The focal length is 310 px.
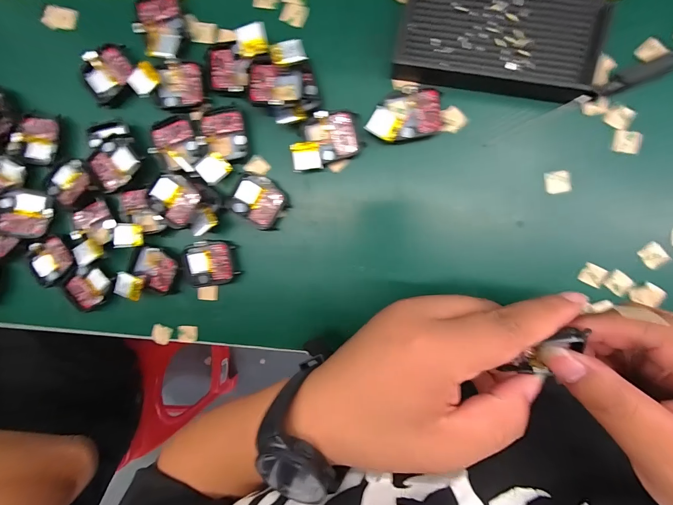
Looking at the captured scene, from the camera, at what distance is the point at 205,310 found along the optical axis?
27.7 cm

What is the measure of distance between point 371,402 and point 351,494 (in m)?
0.067

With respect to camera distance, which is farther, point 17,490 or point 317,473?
point 17,490

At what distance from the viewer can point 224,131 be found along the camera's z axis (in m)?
0.251

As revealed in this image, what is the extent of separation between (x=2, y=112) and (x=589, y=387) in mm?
465

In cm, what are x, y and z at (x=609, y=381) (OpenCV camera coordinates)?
(13.3, 6.3, 15.1)

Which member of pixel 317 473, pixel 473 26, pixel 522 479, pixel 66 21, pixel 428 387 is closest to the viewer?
pixel 428 387

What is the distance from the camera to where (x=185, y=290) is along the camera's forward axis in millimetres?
273

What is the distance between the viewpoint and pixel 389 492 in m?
0.176

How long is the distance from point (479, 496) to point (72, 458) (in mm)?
431

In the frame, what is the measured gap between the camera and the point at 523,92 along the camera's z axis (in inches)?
8.84

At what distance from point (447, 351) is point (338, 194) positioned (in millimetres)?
162

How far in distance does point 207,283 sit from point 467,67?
264 millimetres

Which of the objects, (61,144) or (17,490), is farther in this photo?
(17,490)

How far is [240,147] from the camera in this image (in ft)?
0.826

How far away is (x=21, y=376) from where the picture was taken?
44.4 cm

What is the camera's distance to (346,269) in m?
0.274

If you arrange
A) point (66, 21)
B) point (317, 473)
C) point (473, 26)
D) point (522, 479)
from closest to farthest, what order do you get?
point (317, 473) < point (522, 479) < point (473, 26) < point (66, 21)

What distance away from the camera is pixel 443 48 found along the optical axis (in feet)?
0.730

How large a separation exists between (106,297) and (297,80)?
246 millimetres

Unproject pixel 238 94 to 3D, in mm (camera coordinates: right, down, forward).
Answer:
(-78, -126, 244)

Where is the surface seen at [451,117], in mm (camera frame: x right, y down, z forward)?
(89, -104, 237)

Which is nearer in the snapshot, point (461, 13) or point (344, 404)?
point (344, 404)
